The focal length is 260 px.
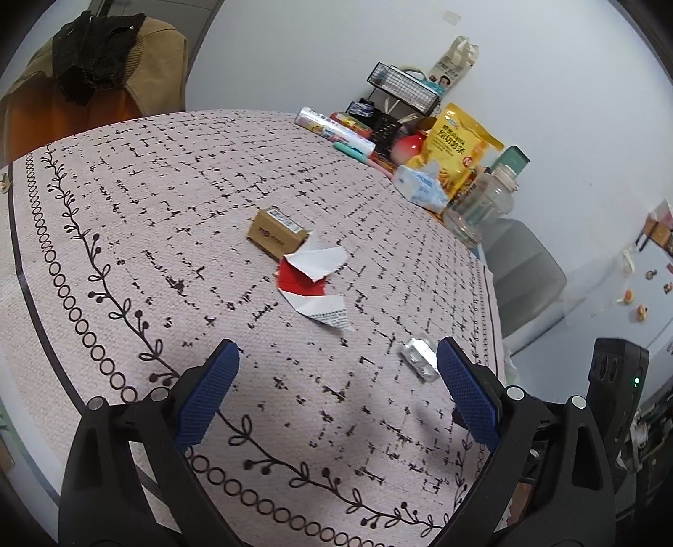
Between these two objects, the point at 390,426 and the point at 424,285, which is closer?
the point at 390,426

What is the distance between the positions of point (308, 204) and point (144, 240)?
0.205 metres

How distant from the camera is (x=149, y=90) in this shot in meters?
0.341

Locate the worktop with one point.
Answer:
(126, 235)

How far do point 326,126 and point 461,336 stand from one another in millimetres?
517

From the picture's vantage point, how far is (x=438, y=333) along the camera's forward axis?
28.5cm

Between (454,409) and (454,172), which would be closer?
(454,409)

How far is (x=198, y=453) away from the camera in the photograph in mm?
99

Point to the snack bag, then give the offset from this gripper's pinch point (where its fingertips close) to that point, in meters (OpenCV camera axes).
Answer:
(457, 149), offset (0.354, -0.387, 0.510)

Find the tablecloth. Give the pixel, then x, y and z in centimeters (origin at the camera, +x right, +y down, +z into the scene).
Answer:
(177, 235), at (-13.2, -2.8, 18.5)

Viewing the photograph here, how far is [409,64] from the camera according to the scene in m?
0.776

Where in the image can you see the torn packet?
(313, 280)

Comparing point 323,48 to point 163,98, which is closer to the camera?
point 163,98

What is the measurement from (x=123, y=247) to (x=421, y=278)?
348 millimetres

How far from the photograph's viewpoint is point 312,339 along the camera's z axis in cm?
19.4

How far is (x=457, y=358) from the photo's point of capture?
0.094 m

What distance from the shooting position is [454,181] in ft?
2.265

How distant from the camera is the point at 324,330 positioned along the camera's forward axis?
204 millimetres

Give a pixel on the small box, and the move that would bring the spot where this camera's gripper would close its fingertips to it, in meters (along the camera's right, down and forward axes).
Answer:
[276, 231], offset (-0.051, -0.067, 0.084)

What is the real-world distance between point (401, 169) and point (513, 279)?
594mm

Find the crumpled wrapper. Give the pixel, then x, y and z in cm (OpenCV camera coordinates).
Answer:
[419,358], at (7.8, 8.3, 22.4)

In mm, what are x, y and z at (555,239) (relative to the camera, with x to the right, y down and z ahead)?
(965, -132, 825)

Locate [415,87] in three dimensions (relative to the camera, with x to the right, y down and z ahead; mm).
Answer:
(278, -637, 711)
